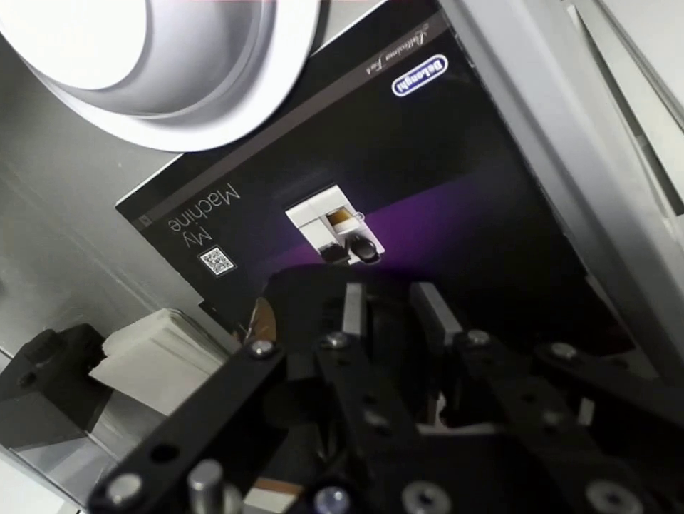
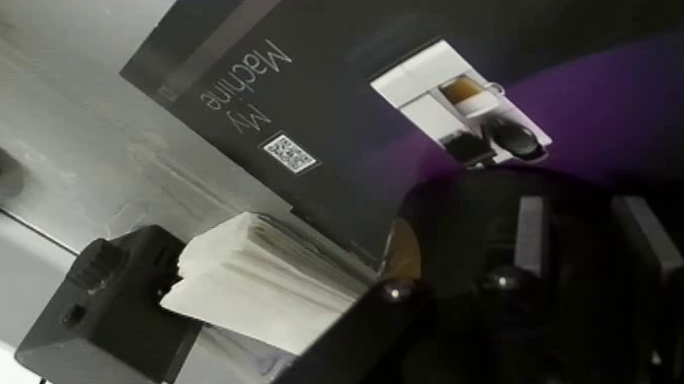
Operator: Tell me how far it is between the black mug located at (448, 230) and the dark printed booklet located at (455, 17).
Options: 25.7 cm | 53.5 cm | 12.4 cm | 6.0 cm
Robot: 6.0 cm
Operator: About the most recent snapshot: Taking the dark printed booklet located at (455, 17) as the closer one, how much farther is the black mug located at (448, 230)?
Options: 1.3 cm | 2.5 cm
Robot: 2.5 cm
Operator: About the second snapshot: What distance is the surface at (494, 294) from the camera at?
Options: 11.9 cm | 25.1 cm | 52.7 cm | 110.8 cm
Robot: 11.9 cm
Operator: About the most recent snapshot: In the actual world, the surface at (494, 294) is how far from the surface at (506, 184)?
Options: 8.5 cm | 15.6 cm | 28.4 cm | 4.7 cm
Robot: 8.5 cm
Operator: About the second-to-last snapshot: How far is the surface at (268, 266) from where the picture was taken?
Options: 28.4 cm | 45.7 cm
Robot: 28.4 cm
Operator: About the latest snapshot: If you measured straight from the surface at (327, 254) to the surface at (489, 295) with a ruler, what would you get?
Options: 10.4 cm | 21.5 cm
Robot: 21.5 cm
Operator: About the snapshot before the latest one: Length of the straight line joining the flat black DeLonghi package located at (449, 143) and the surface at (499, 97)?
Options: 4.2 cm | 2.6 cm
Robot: 2.6 cm
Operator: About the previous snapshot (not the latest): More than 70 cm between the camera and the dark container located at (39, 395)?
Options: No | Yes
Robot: No
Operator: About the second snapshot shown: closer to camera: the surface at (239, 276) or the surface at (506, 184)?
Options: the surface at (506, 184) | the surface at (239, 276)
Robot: the surface at (506, 184)
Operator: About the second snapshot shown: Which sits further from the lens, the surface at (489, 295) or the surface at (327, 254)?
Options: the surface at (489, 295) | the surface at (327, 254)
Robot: the surface at (327, 254)
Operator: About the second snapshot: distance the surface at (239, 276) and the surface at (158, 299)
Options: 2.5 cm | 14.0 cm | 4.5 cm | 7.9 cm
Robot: 7.9 cm
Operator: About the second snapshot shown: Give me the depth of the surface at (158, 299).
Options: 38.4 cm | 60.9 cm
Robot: 38.4 cm
